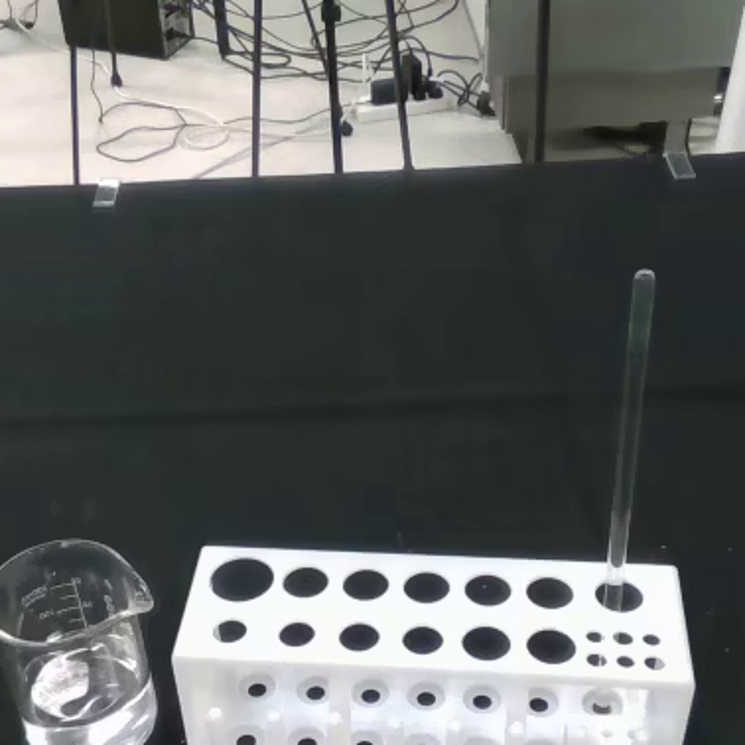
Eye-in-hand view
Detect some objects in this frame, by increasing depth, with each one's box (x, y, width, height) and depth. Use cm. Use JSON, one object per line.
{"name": "glass stirring rod", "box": [603, 270, 53, 341], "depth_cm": 46.9}
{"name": "white power strip", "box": [355, 93, 102, 31], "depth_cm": 286.3}

